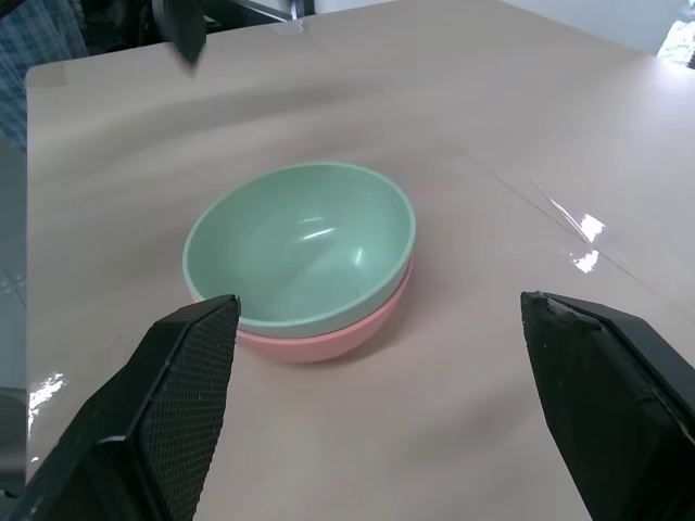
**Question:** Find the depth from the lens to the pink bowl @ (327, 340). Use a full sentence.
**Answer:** From where the picture was taken, the pink bowl @ (327, 340) is about 20.9cm away.

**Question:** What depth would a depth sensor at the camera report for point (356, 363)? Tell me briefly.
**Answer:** From the viewpoint of this photo, point (356, 363) is 25.9cm away.

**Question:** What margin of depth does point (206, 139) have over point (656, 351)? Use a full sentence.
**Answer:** Relative to the camera, point (206, 139) is deeper than point (656, 351) by 37.7cm.

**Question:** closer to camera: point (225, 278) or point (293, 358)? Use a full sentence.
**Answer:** Comparing point (225, 278) with point (293, 358), the nearer to the camera is point (293, 358).

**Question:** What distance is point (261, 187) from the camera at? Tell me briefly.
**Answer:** The estimated depth of point (261, 187) from the camera is 27.9cm.

